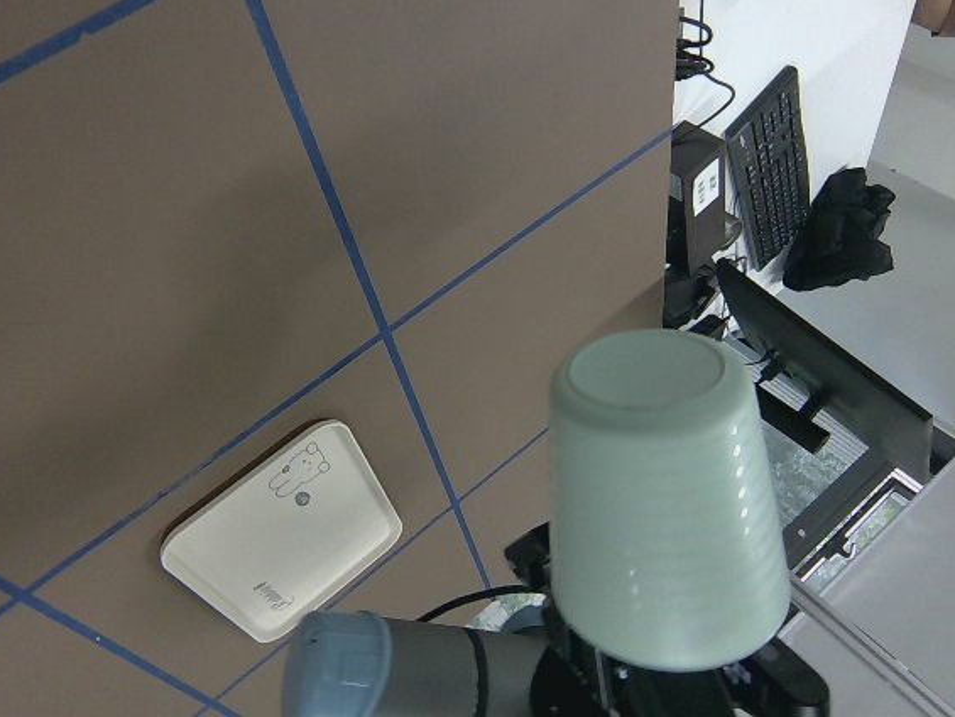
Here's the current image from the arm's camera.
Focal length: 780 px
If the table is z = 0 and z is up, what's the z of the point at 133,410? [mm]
Around 0 millimetres
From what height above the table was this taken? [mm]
Around 475 millimetres
